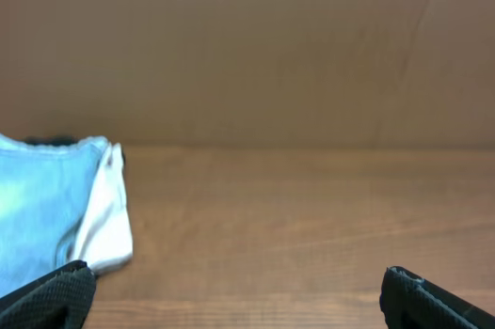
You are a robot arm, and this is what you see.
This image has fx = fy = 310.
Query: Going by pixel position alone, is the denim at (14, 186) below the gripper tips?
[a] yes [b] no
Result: b
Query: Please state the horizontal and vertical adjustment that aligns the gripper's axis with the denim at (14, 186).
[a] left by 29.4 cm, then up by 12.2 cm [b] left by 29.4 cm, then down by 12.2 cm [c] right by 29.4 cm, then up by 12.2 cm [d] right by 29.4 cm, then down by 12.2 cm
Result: b
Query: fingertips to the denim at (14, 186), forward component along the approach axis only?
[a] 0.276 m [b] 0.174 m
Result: a
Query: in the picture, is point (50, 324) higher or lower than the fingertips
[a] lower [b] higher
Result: a
